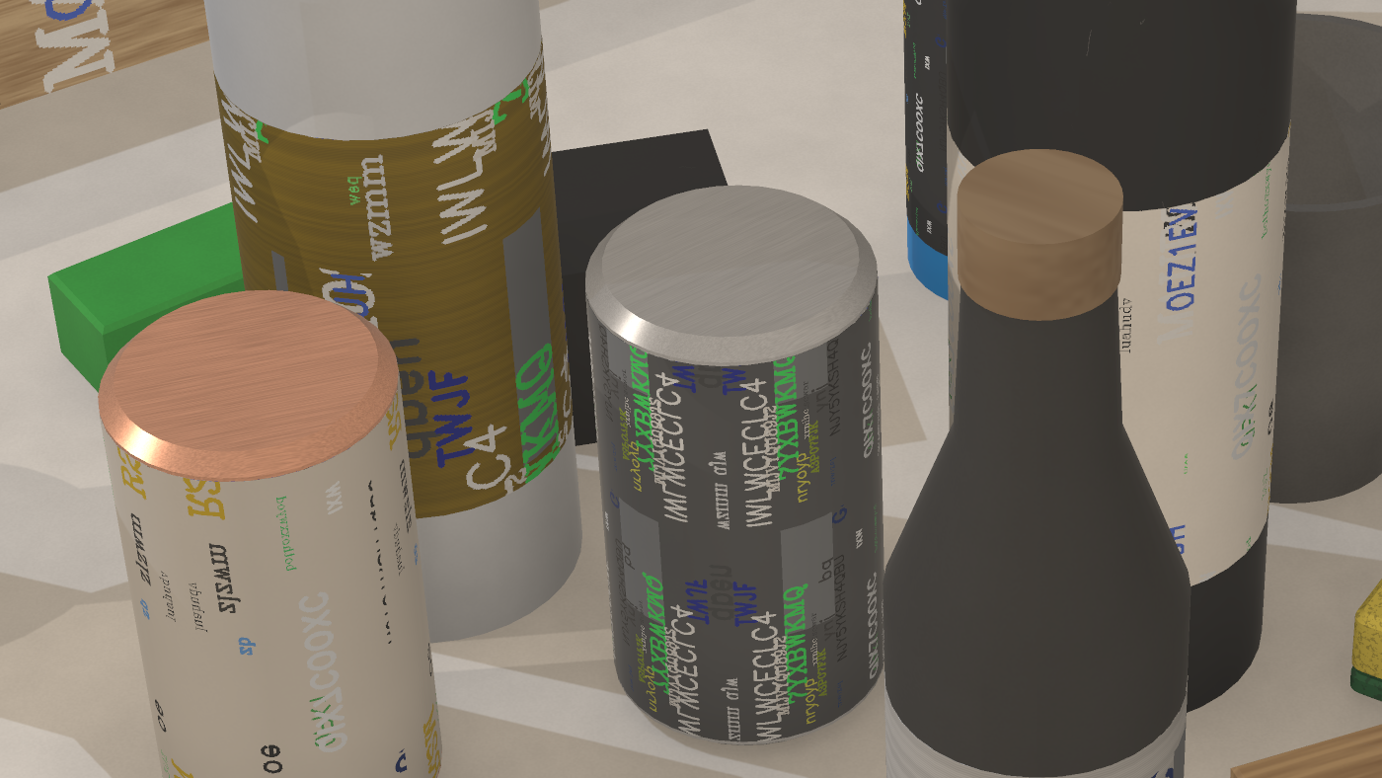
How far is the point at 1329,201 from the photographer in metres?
1.02

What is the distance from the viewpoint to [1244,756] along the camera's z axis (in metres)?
0.94

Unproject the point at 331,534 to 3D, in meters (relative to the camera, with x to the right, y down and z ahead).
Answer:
(-0.078, 0.032, 0.863)

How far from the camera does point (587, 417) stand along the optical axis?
103.4 centimetres

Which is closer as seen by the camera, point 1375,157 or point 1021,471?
point 1021,471

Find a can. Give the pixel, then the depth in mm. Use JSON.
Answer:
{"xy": [272, 541], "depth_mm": 858}

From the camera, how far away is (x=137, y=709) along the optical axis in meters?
0.97

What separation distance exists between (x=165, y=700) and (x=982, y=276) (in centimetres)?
26.8

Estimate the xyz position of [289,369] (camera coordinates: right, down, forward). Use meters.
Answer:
(-0.088, -0.004, 0.869)

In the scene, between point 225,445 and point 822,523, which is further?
point 822,523

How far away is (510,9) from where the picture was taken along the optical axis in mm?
890

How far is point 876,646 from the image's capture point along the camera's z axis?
0.95m

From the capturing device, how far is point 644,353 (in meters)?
0.88

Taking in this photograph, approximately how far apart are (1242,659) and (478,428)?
0.19m

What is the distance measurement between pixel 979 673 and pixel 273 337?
0.666 ft

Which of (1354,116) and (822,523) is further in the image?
(1354,116)

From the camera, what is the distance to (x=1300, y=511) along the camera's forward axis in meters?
1.00

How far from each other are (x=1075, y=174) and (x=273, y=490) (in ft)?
0.69
